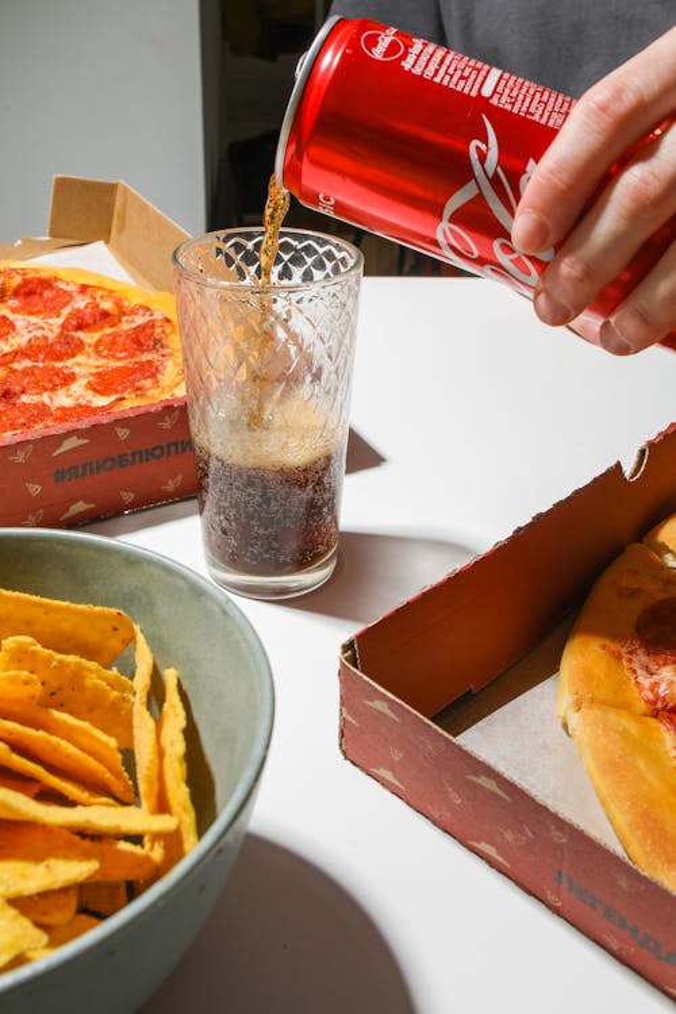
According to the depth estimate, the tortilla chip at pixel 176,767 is 42.6 centimetres from the camera.
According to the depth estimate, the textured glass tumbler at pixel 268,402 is 57.8 centimetres from the camera.
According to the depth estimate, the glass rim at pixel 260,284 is 59.3 centimetres from the camera.
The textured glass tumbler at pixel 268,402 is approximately 6.0 centimetres in width.
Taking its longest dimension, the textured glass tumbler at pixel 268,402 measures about 13.8 centimetres.
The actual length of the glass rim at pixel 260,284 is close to 7.0 centimetres.
